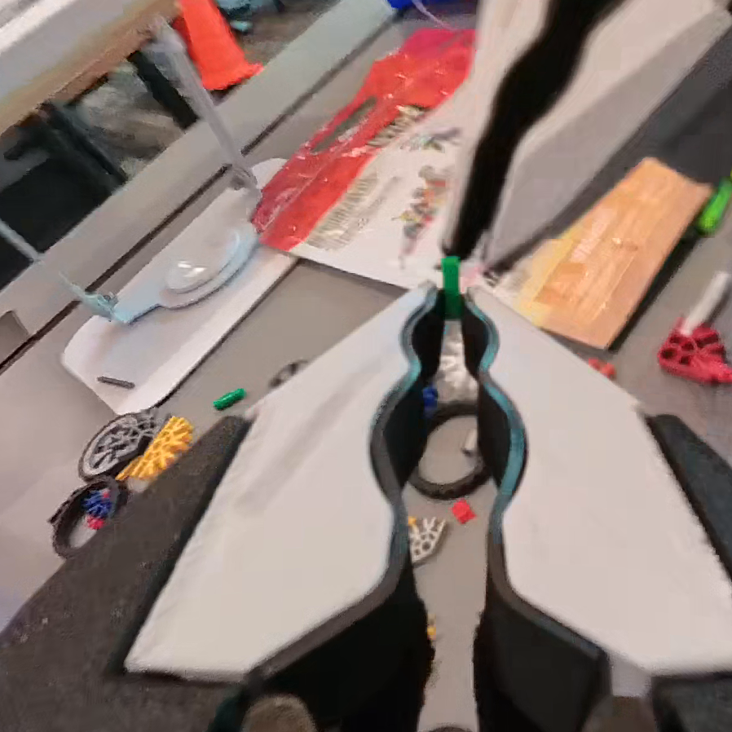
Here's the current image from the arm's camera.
The spot at pixel x=66, y=209 is how far from the camera?
A) 1.49 m B) 2.20 m
-> A
The spot at pixel x=177, y=272 — depth?
A) 0.11 m B) 0.23 m C) 0.49 m D) 1.06 m
-> C
Pick the farther one: the spot at pixel x=458, y=646 or the spot at pixel x=23, y=213.
A) the spot at pixel x=458, y=646 B) the spot at pixel x=23, y=213
-> B
what depth is the spot at pixel x=132, y=467 at
A) 0.62 m B) 1.65 m C) 1.01 m D) 0.38 m
-> D
Is the spot at pixel x=65, y=125 or is the spot at pixel x=142, y=72 the farther one from the camera?
A) the spot at pixel x=65, y=125 B) the spot at pixel x=142, y=72
-> B
